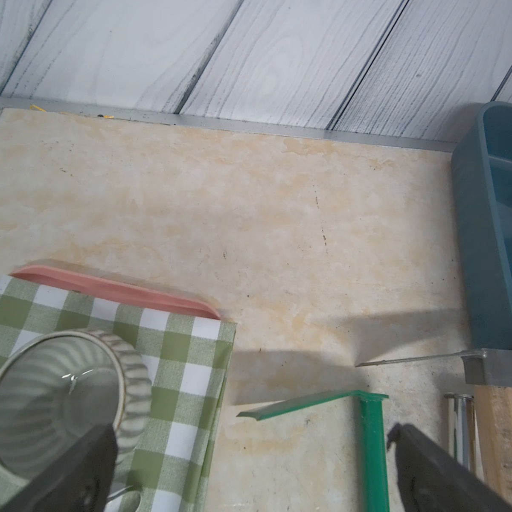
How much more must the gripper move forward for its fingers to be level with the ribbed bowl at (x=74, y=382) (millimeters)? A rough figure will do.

~118 mm

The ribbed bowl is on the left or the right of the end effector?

Left

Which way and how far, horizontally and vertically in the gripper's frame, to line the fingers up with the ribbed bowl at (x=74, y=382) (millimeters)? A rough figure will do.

Left by 148 mm, down by 107 mm

